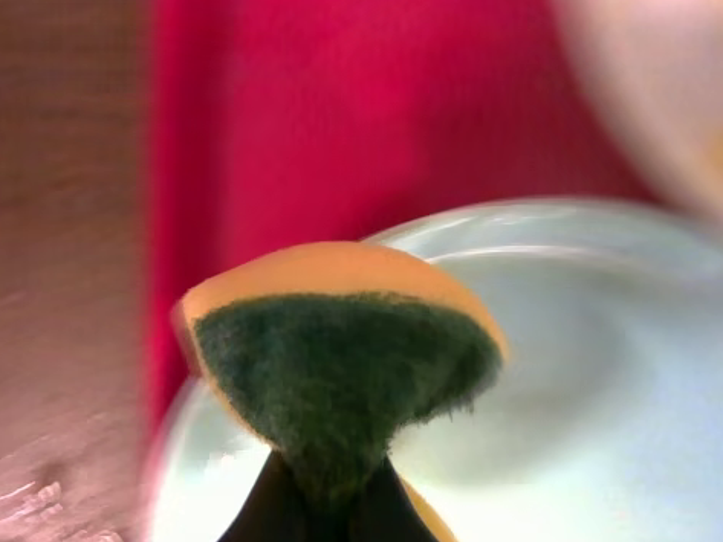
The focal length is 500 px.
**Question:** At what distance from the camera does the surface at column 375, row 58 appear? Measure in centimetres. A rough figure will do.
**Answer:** 13 centimetres

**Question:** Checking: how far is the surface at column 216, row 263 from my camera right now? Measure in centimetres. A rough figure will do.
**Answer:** 14 centimetres

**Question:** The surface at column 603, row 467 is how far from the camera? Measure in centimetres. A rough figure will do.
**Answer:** 14 centimetres

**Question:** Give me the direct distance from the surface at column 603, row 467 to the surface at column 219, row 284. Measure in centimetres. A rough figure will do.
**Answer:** 11 centimetres

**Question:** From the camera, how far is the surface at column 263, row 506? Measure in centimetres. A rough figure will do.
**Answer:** 6 centimetres

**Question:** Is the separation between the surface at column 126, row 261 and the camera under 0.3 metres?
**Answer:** Yes

